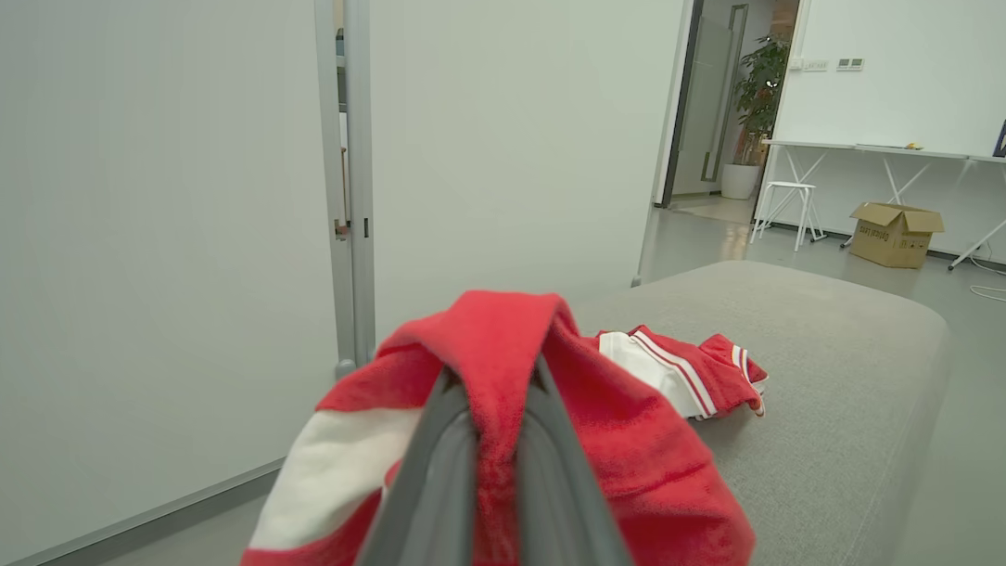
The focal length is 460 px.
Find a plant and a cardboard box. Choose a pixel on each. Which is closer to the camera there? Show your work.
Plant: pixel (758, 88), depth ~ 429.0 cm
Cardboard box: pixel (894, 227), depth ~ 254.3 cm
Compare the depths: 254.3 < 429.0
Closer to the camera: cardboard box
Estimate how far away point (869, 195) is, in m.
3.010
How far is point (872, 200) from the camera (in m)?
3.010
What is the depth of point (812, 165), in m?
3.177
